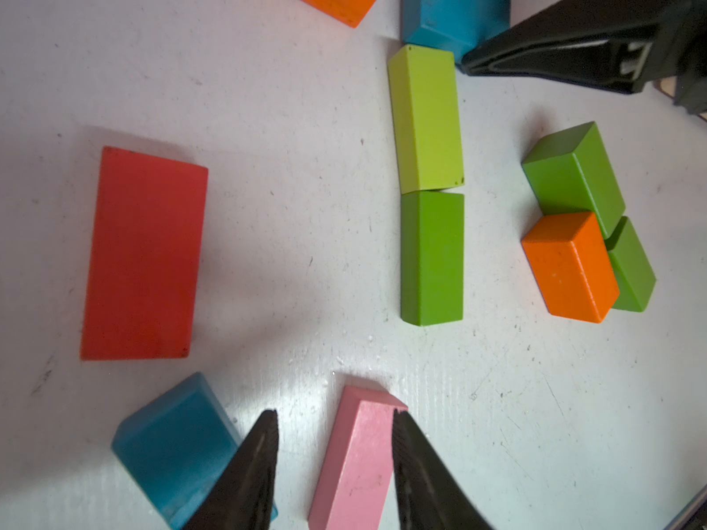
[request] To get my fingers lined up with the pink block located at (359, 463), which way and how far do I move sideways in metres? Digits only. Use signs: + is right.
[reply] 0.011
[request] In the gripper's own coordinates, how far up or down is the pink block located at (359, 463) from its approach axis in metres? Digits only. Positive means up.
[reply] -0.043
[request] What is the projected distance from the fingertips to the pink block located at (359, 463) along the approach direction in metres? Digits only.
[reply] 0.015
